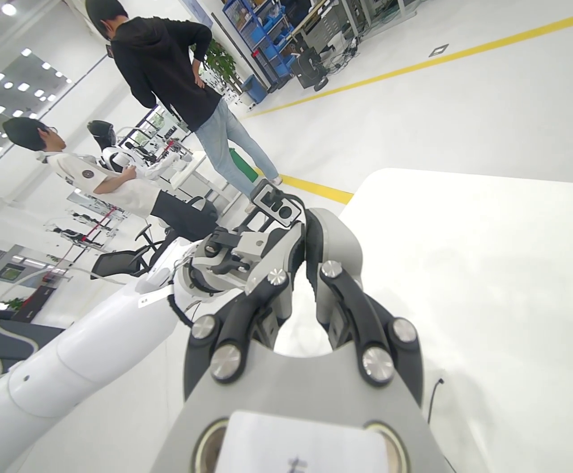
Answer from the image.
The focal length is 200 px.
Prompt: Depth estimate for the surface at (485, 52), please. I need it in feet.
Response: ~4.9 feet.

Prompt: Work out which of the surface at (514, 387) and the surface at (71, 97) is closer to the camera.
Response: The surface at (514, 387).

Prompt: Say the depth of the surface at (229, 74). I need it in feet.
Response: ~15.5 feet.

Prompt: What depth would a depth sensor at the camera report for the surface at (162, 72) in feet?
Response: ~4.1 feet.

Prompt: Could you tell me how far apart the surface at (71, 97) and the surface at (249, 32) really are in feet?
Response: ~14.1 feet.

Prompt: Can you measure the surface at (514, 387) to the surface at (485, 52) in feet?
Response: ~7.4 feet.

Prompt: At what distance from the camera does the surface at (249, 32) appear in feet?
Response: ~13.3 feet.

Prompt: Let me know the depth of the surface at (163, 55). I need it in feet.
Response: ~4.0 feet.

